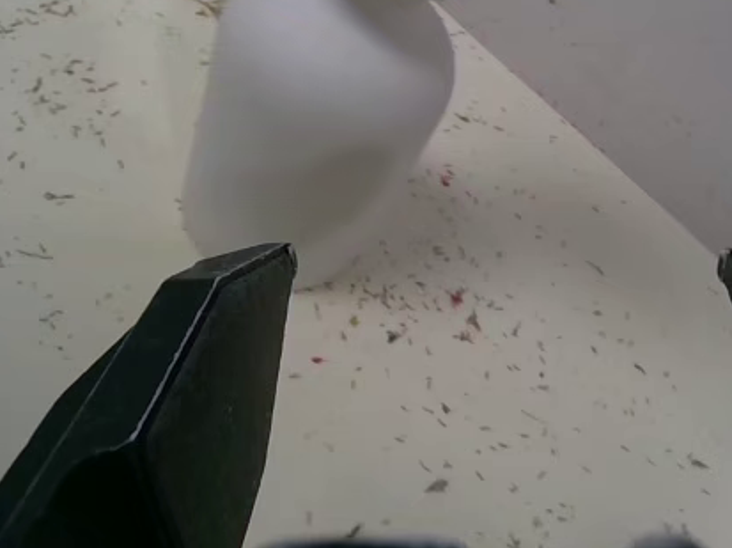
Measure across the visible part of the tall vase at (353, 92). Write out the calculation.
Actual span ≈ 6.8 cm
Edge pixels: (217, 45), (438, 122)
Span in pixels = √((438 − 217)² + (122 − 45)²) = 234 px
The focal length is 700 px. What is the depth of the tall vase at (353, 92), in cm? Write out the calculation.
Depth = focal length × actual span ÷ span in pixels = 700 × 6.8 ÷ 234 = 20.3 cm
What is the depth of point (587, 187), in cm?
38.0
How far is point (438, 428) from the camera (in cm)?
25.8
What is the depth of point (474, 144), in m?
0.36
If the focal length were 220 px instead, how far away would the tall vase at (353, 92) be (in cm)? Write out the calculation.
Depth = focal length × actual span ÷ span in pixels = 220 × 6.8 ÷ 234 = 6.4 cm
